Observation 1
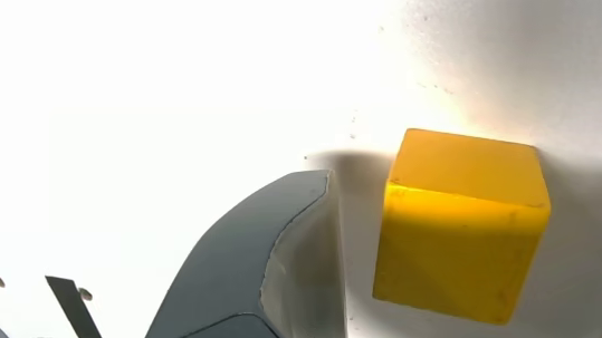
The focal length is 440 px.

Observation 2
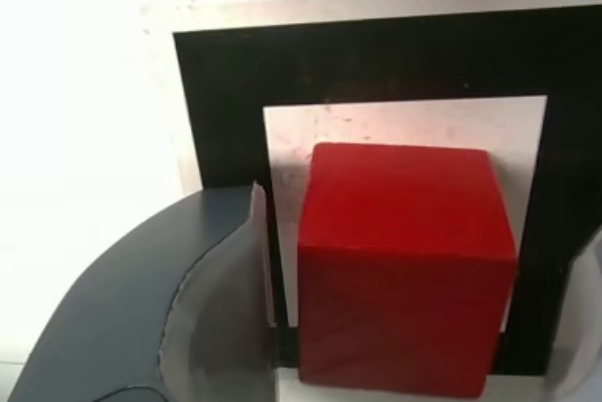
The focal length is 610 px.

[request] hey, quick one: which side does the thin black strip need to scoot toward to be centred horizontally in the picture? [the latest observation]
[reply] Left
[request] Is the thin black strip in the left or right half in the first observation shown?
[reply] Left
